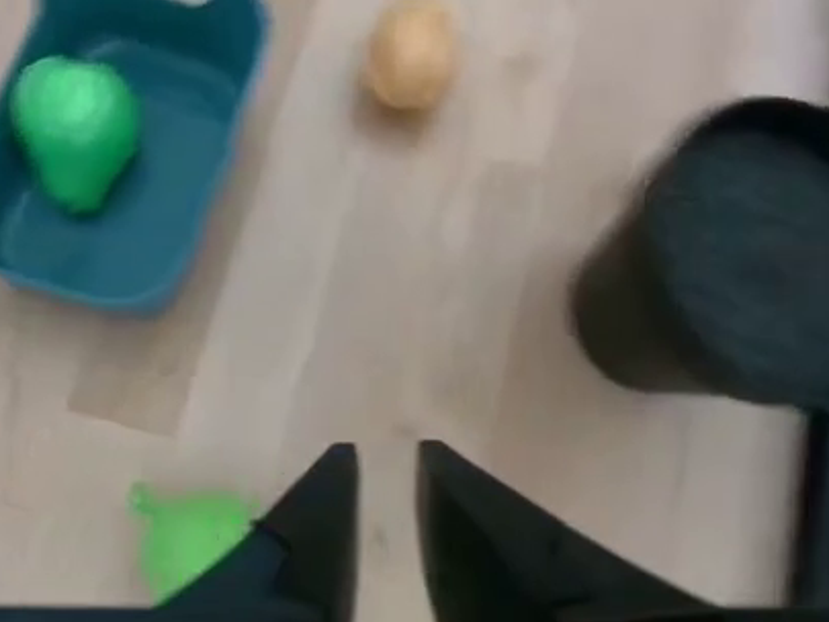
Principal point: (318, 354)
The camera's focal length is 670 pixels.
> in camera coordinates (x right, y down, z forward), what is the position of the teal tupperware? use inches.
(-3.7, -1.7, 11.9)
